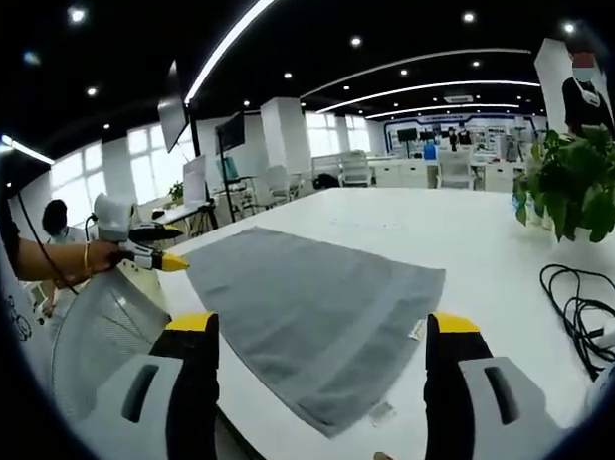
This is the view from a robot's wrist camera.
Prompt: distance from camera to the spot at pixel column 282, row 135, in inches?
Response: about 171.7 in

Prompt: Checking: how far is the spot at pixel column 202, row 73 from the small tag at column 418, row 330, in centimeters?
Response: about 358.4 cm

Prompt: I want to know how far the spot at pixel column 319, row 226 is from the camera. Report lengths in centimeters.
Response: about 73.3 cm

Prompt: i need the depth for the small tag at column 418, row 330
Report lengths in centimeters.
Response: about 23.3 cm

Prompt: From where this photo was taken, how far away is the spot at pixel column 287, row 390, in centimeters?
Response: about 18.9 cm

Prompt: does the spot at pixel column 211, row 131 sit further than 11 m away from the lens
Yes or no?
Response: no

